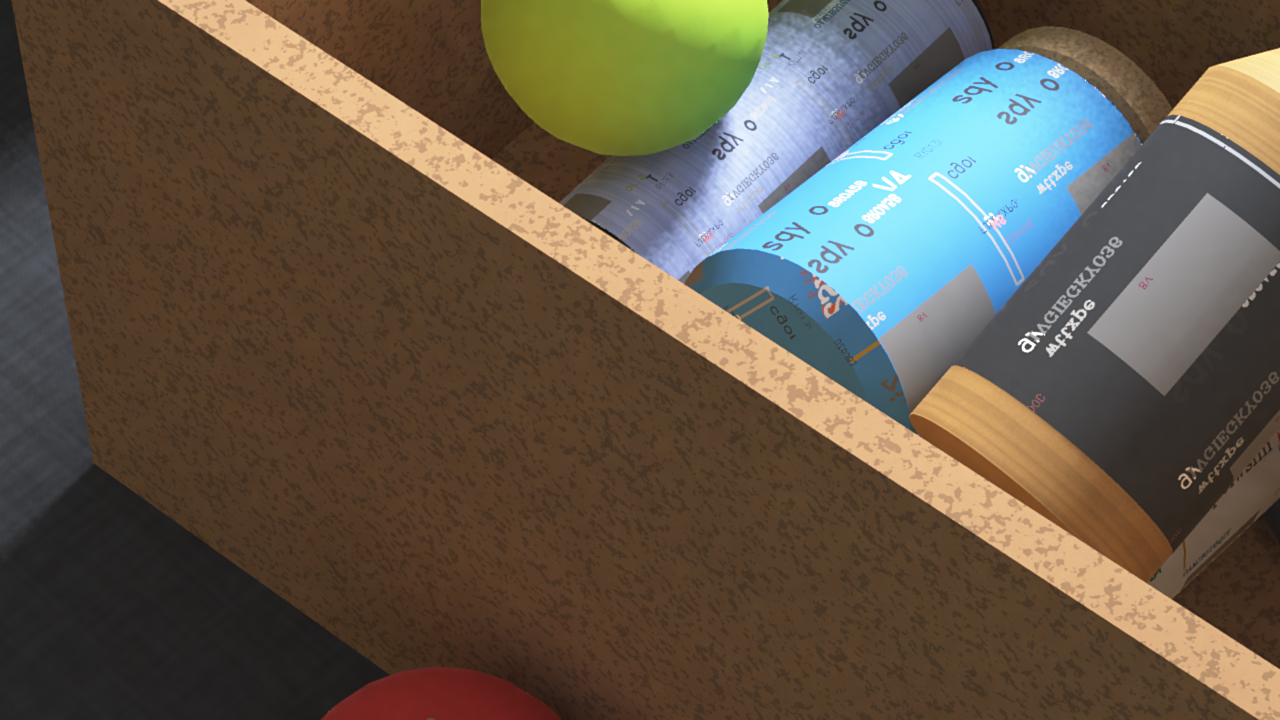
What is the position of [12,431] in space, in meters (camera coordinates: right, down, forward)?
(-0.170, 0.019, 1.302)

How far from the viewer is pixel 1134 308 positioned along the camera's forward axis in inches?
43.02

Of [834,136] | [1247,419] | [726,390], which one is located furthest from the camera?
[834,136]

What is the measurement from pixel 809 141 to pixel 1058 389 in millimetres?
163

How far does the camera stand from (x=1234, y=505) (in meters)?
1.200

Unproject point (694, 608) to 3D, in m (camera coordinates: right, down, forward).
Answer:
(0.013, 0.057, 1.109)

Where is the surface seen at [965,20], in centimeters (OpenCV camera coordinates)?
(8.5, -8.9, 126.0)

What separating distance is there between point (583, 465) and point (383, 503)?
3.92 inches

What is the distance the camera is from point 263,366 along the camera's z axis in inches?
46.62

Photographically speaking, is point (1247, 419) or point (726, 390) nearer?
point (726, 390)

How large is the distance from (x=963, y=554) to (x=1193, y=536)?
0.629 ft

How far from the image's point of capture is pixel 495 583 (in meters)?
1.172

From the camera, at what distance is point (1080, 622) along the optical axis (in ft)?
3.265

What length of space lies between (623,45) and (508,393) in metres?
0.114

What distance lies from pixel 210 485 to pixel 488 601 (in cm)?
10.5

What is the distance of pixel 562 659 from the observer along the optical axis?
1.174 m

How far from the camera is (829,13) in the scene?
4.102ft

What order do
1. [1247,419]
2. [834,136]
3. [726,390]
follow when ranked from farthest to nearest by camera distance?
1. [834,136]
2. [1247,419]
3. [726,390]

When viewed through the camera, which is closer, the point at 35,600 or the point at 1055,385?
the point at 1055,385

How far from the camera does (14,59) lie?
4.546ft

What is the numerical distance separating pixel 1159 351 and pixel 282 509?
0.255m

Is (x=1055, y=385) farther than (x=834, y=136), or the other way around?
(x=834, y=136)

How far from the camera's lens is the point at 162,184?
45.61 inches
